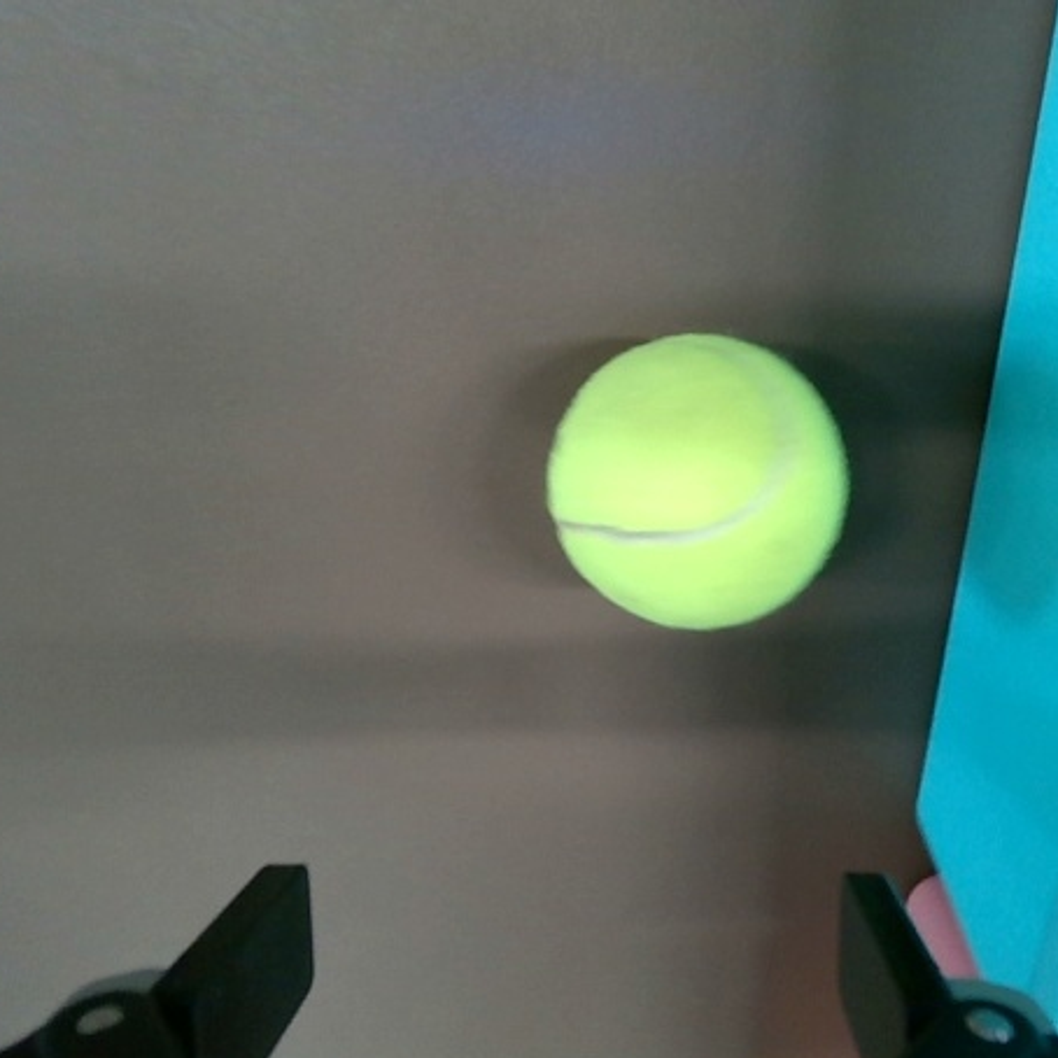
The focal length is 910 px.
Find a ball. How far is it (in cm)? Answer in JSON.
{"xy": [700, 483], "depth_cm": 18.1}
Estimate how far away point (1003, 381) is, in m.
0.234
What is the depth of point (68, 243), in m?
0.211
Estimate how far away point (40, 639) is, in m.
0.250
